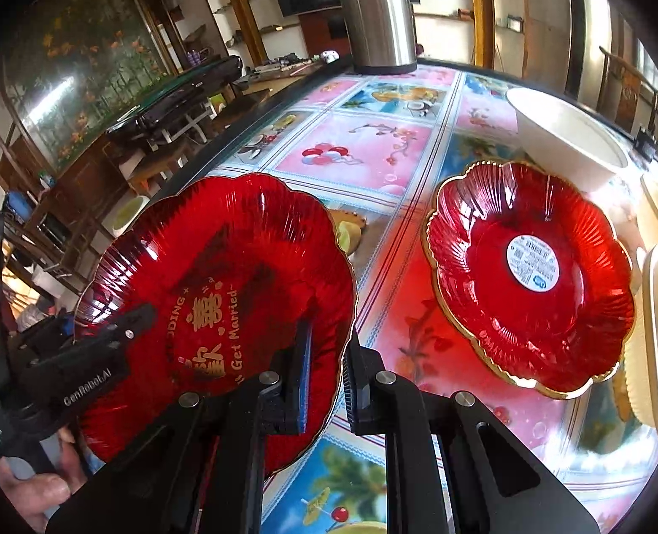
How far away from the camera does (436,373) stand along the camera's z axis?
0.117 metres

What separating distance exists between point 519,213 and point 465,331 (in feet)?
0.373

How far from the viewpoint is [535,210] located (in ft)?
0.478

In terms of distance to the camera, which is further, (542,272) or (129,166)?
(129,166)

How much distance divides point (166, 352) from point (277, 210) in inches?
4.90

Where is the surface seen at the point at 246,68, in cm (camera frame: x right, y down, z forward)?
(-90.3, -221.4, 216.3)

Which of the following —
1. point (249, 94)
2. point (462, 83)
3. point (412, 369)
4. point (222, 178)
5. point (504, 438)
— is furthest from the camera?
point (249, 94)

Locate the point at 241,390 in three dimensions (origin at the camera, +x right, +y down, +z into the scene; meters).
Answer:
(-0.027, 0.038, 0.071)

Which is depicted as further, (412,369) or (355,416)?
(412,369)

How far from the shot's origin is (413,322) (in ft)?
0.443

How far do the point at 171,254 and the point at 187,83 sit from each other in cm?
160.6

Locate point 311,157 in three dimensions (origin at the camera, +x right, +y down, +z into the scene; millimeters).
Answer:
(-17, -105, 235)

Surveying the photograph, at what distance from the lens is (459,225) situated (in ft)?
0.477

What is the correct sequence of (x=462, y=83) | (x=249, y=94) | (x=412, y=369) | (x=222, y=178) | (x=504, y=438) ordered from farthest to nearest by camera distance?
(x=249, y=94) > (x=462, y=83) > (x=222, y=178) > (x=412, y=369) > (x=504, y=438)

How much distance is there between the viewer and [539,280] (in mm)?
127

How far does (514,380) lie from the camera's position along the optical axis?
0.084m

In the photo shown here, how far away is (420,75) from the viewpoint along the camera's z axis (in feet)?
1.139

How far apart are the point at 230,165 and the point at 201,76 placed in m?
1.566

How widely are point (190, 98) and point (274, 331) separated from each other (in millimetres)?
1695

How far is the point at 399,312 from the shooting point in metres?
0.140

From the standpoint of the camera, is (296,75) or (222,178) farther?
(296,75)

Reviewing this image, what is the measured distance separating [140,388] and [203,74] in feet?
5.843

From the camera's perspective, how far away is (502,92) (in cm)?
28.6
